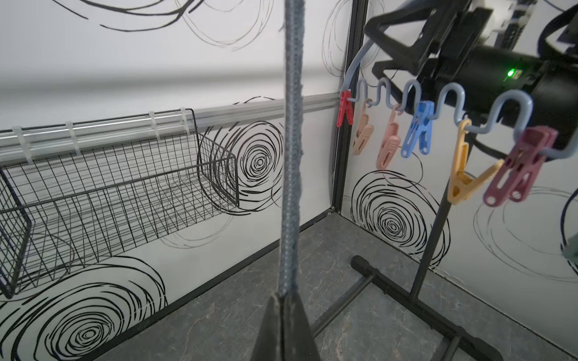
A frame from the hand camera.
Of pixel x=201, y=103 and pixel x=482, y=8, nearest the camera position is pixel x=482, y=8.
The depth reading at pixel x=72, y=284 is 16.2 in.
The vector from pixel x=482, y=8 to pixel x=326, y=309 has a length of 21.1 in.
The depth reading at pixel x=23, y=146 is 11.1 in.
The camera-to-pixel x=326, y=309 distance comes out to 20.5 in.
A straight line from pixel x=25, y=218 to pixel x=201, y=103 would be 12.3 in long.
